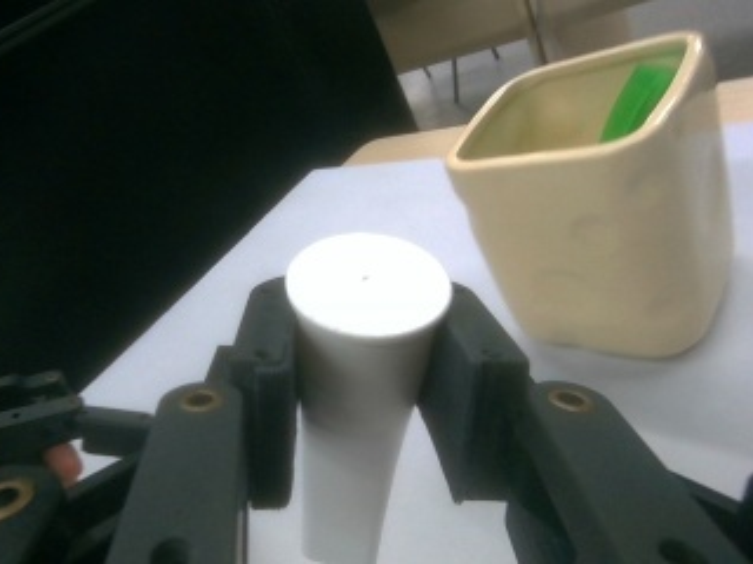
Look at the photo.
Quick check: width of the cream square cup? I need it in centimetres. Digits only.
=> 10.3
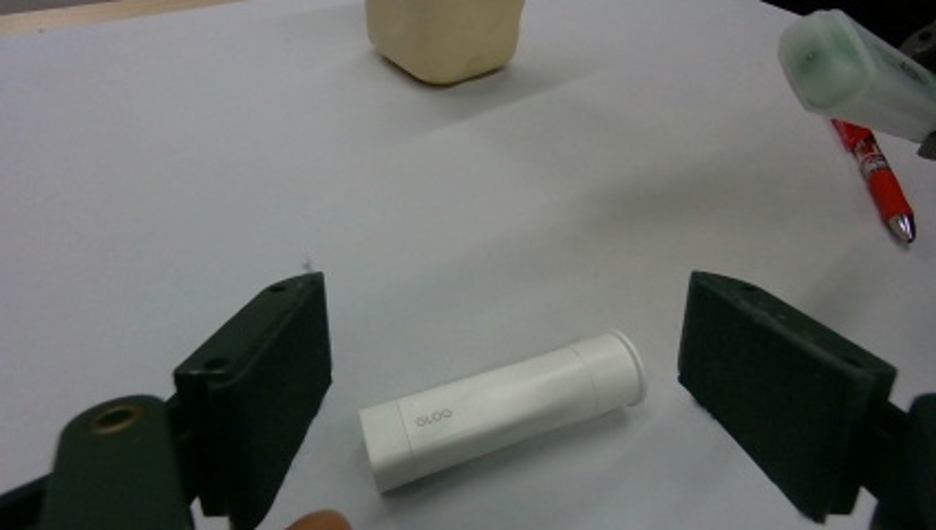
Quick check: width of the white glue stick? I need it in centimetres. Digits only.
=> 2.2
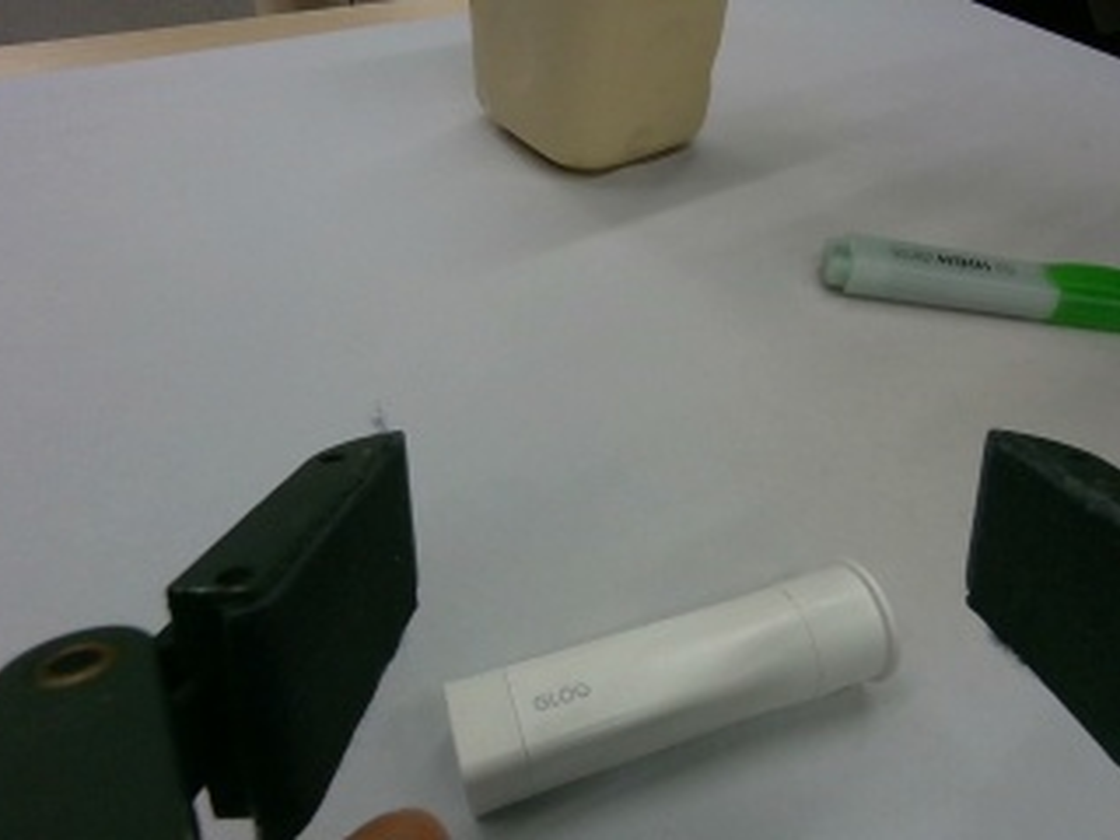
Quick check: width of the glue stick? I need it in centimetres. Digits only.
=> 2.2
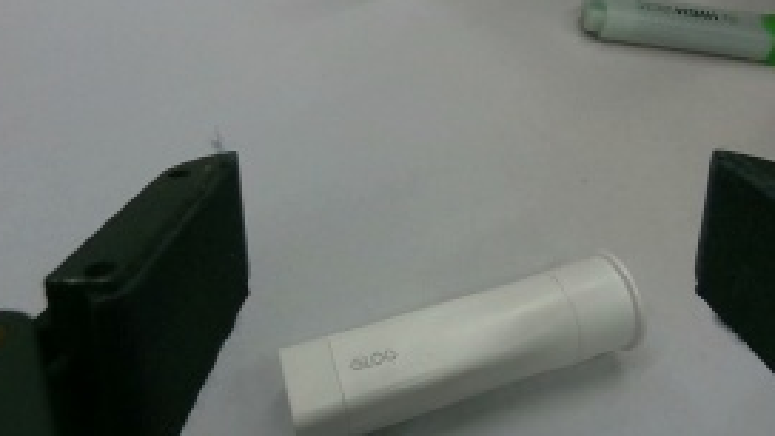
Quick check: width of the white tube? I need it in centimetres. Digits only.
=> 2.2
